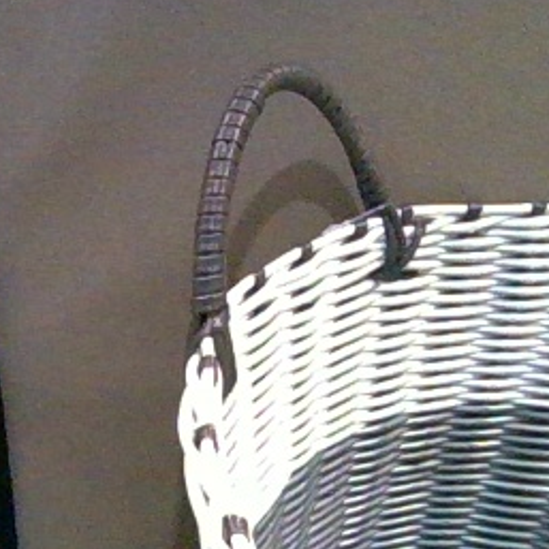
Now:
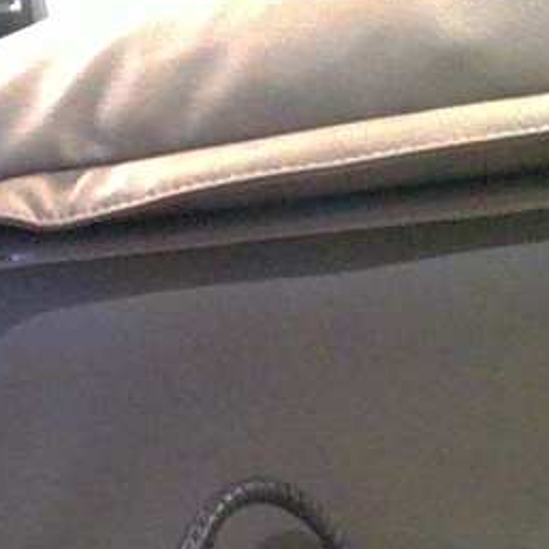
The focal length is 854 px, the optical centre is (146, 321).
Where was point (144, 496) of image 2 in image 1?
[161, 113]
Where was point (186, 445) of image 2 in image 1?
[213, 55]
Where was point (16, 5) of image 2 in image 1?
out of view
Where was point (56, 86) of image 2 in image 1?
out of view
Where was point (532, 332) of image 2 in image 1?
out of view
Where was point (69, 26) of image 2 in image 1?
out of view
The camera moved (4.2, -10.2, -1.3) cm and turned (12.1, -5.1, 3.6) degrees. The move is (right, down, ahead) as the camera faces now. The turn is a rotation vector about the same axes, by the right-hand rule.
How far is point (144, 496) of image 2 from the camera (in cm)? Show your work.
In image 1: (161, 113)
Lens distortion: small
Corrected for the turn = (161, 113) rotated by (-12.1, 5.1, -3.6) degrees = (229, 294)
Parallax in y = 294 - 496 = -202 px
Pixels from centre = 294 - 321 = -27 px
Depth = (focal length · move down - pixels from centre · move ahead) / parallax = (854 · (-10.2) - (-27) · (-1.3)) / (-202) = (-8710.8 - 35.1) / (-202) = -8745.9 / (-202) = 43.3 cm
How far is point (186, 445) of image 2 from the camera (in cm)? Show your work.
In image 1: (213, 55)
Lens distortion: small
Corrected for the turn = (213, 55) rotated by (-12.1, 5.1, -3.6) degrees = (275, 236)
Parallax in y = 236 - 445 = -209 px
Pixels from centre = 236 - 321 = -85 px
Depth = (focal length · move down - pixels from centre · move ahead) / parallax = (854 · (-10.2) - (-85) · (-1.3)) / (-209) = (-8710.8 - 110.5) / (-209) = -8821.3 / (-209) = 42.2 cm
